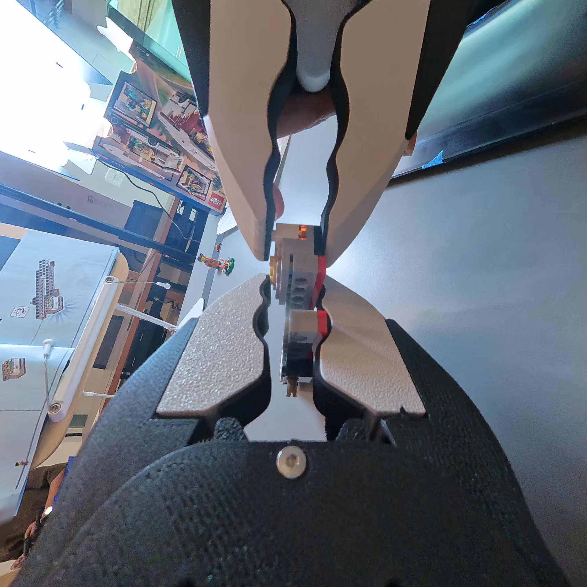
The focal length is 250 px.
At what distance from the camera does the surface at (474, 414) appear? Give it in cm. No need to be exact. Around 6 cm.
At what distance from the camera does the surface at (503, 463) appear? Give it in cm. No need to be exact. Around 5 cm.
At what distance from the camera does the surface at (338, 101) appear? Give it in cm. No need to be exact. Around 9 cm.
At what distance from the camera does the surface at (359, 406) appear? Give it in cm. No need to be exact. Around 6 cm.
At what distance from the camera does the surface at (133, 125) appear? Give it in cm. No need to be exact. Around 49 cm.
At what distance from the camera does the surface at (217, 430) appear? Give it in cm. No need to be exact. Around 6 cm.
